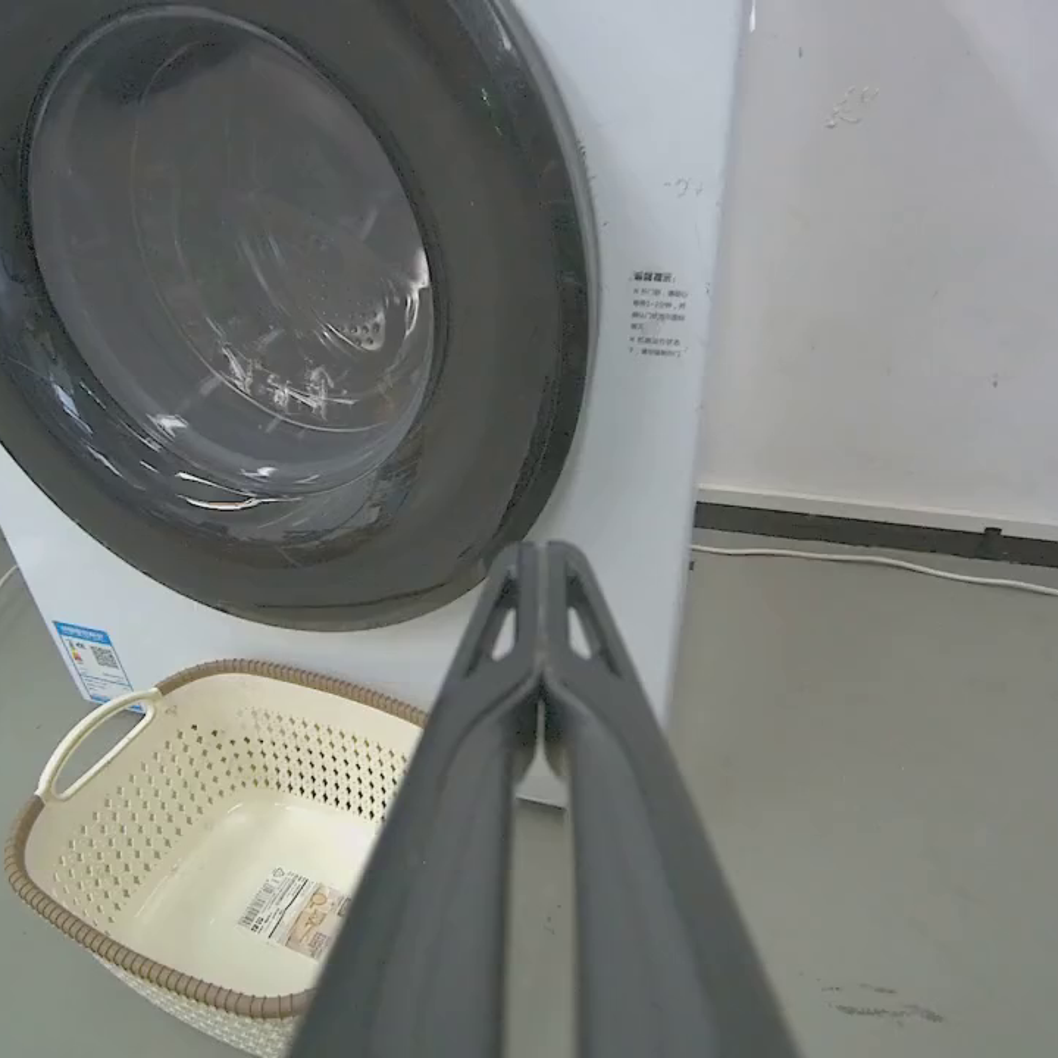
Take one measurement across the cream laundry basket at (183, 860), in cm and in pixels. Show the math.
Real span ≈ 26.2 cm
Edge pixels: (131, 987), (265, 664)
Span in the image = √((265 − 131)² + (987 − 664)²) = 350 px
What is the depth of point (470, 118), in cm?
33.9
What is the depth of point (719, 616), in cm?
91.2
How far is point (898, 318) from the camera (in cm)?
85.4
